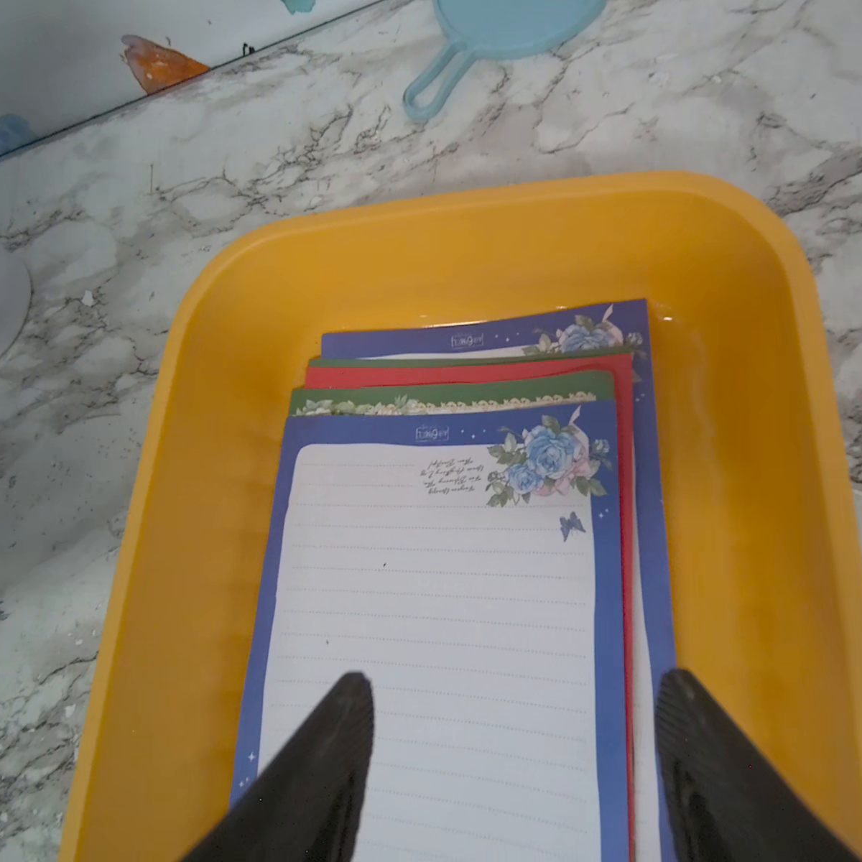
[request] What is the depth gap between the gripper fingertips and the stationery paper near (x=443, y=596), along the approach direction only in m? Tell me briefly.
[reply] 0.10 metres.
[request] Which way is the stationery paper near (x=443, y=596) from the gripper, left or right? Tell me briefly.
[reply] For the stationery paper near (x=443, y=596), it's left.
